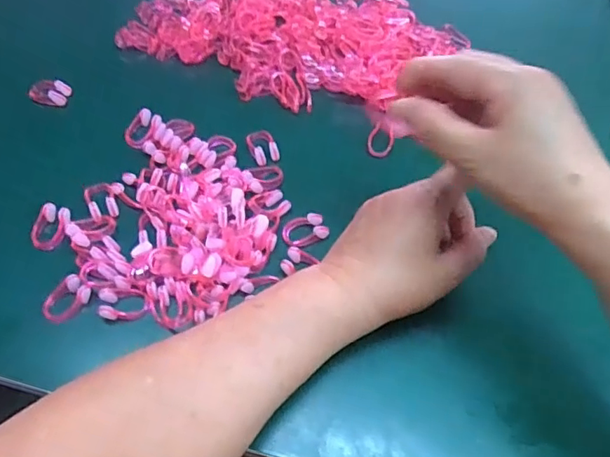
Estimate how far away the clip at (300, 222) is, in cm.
43.3
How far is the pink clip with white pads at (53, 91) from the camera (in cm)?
49.6
